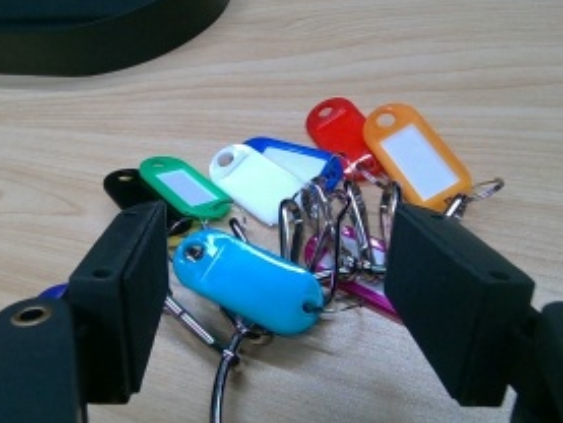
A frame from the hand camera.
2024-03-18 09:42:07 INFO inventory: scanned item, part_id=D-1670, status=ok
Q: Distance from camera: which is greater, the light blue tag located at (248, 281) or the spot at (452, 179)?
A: The spot at (452, 179)
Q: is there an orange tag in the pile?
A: yes, there is
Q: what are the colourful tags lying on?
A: a light wood-grain surface
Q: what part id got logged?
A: D-1670
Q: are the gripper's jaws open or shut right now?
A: they're open
